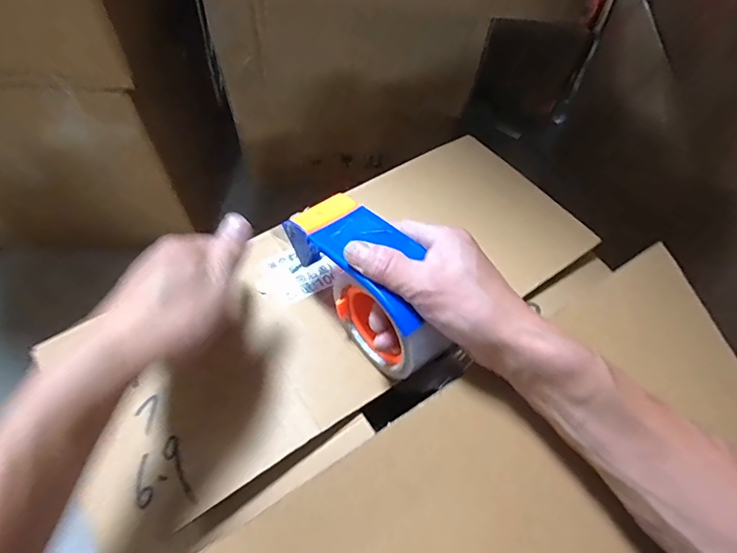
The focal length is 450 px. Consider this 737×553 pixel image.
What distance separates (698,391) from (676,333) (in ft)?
0.185

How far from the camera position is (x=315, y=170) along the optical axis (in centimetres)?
92.6

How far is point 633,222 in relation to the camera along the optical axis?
118.7 cm

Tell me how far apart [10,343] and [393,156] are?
840 millimetres

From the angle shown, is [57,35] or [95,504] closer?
[95,504]

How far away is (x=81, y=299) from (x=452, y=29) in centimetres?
88.1

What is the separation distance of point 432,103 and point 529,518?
0.661 m

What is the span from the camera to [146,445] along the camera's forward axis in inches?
13.38

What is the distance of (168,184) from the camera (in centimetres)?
75.1

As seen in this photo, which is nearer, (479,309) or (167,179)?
(479,309)

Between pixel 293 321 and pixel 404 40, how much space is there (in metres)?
0.523

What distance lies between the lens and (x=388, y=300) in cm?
31.7

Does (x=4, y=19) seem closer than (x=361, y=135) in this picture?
Yes

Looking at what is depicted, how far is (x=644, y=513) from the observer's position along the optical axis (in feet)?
0.975

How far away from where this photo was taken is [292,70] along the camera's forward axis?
74.7cm

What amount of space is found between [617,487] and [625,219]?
1.074m

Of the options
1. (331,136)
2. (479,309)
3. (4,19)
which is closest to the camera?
(479,309)

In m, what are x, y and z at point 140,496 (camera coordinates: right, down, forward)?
(-0.160, 0.155, 0.317)

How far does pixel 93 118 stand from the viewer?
604mm

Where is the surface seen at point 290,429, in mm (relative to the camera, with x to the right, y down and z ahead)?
(-62, 122, 360)

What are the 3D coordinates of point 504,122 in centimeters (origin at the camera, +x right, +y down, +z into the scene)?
(34.3, -39.0, 114.1)

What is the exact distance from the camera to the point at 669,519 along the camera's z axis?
0.951 feet

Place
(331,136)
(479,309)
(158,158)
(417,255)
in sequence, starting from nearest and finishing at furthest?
(479,309) < (417,255) < (158,158) < (331,136)
